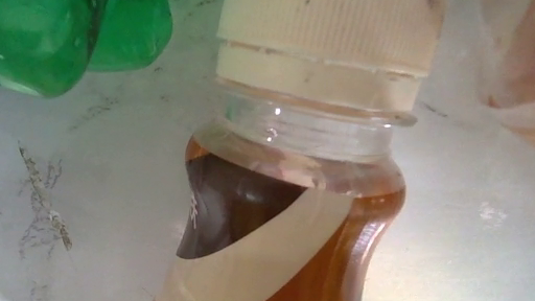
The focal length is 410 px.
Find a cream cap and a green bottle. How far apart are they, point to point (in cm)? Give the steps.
Cream cap: pixel (331, 26), depth ~ 5.5 cm
Green bottle: pixel (22, 14), depth ~ 5.0 cm
Offset across the image ~ 3.9 cm
Depth offset = 5.5 - 5.0 = 0.5 cm
Distance = sqrt(offset across the image**2 + depth offset**2) = sqrt(3.9**2 + 0.5**2) = 3.9 cm
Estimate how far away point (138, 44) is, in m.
0.07
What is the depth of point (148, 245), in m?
0.12
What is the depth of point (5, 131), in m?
0.12
